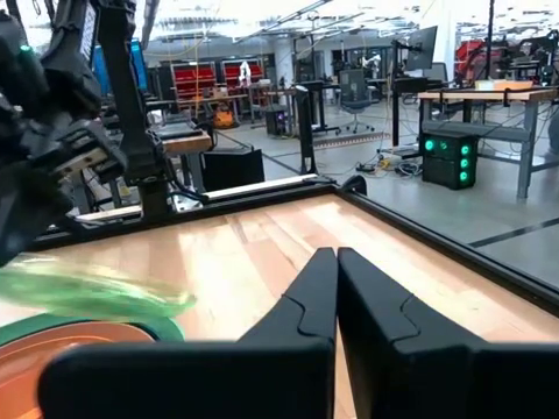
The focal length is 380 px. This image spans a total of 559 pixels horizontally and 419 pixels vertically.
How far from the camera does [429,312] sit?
0.217 ft

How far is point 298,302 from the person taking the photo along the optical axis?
0.072m

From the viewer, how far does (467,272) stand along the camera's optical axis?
1.502 feet

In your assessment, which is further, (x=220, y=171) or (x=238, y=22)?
(x=238, y=22)

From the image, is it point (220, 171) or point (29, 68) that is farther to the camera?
point (220, 171)

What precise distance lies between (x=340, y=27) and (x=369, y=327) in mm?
5511

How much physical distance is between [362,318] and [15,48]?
395 mm

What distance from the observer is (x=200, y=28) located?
466.9 cm

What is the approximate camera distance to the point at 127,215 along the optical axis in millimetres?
787

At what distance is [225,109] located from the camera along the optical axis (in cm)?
492.6

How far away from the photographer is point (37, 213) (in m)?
0.317

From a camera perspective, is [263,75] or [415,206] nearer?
[415,206]

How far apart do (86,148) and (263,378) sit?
1.129ft

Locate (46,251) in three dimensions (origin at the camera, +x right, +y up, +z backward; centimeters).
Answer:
(-41.7, -7.6, -68.7)

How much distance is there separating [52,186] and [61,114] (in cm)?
10.2

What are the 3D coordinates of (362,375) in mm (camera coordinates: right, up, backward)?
(17, -34, -76)

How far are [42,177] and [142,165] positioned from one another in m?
0.359

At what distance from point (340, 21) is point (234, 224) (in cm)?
498.2

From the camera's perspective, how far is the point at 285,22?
4879mm

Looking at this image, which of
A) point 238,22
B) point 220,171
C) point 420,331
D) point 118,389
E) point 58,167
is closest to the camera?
point 118,389

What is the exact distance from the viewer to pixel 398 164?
385.8 cm

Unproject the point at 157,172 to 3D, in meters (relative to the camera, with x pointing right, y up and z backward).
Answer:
(-0.225, 0.068, -0.707)

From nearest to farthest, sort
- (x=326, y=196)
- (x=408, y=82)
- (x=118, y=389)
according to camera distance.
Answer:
1. (x=118, y=389)
2. (x=326, y=196)
3. (x=408, y=82)
